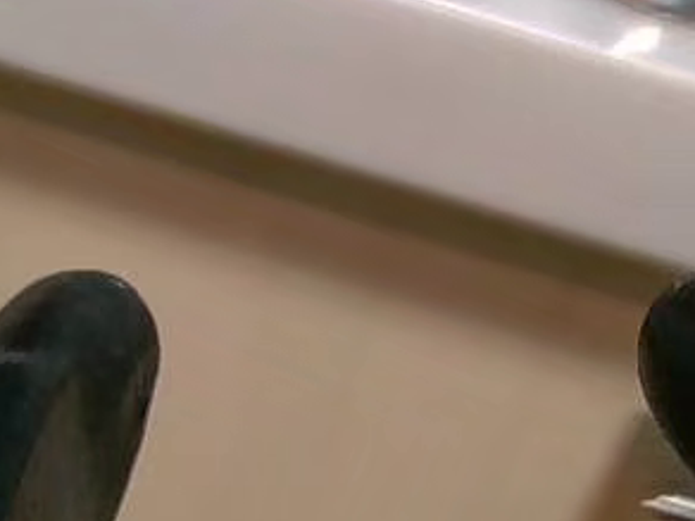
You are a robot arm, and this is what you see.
Operator: Tell me whether point [693, 350] is closer to the camera than point [301, 353].
Robot: yes
Operator: Which lies at the greater depth: point [489, 77] or point [120, 315]?
Robot: point [489, 77]
Operator: How much distance separates the camera from point [41, 191]?
Robot: 26.3 cm
Operator: ok so point [60, 60] and point [355, 319], which one is further away from the camera in this shot
Robot: point [355, 319]
Operator: From point [41, 191], how far is point [120, 315]?
Robot: 18.4 cm
Operator: Measure point [60, 60] to point [355, 319], straight line.
Robot: 10.5 cm
